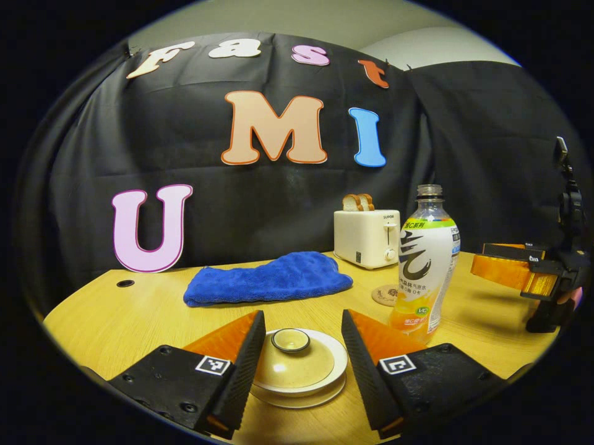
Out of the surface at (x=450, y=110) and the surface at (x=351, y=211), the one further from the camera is the surface at (x=450, y=110).
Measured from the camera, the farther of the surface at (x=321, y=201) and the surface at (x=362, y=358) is the surface at (x=321, y=201).
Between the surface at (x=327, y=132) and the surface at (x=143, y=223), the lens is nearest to the surface at (x=143, y=223).
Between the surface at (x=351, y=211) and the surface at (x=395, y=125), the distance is 741 millimeters.
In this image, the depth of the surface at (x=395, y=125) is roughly 922 millimeters.
